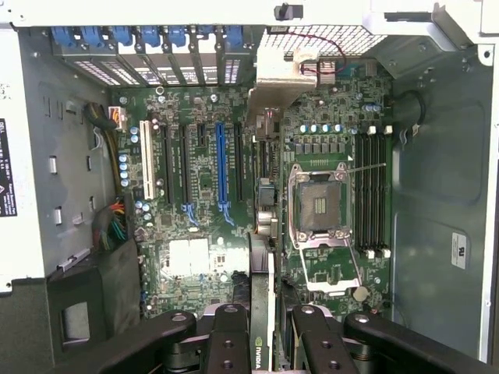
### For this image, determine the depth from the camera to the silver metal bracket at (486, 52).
0.219 m

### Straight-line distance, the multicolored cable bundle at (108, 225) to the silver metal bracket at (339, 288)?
0.246 m

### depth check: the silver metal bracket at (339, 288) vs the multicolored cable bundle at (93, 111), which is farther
The silver metal bracket

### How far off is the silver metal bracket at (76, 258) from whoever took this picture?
0.248 m

